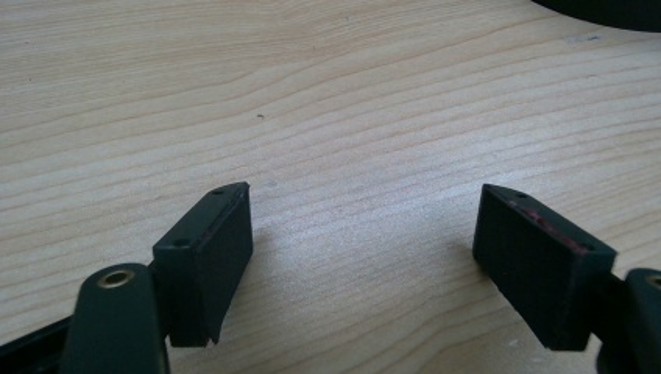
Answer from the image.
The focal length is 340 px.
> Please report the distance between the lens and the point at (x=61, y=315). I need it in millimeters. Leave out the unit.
100
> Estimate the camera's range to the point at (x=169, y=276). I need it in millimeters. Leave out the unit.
64
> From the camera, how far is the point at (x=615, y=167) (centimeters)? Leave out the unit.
12.4
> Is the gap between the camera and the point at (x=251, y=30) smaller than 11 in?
Yes
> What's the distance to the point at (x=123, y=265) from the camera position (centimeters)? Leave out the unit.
6.5
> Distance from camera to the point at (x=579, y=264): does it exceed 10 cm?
No
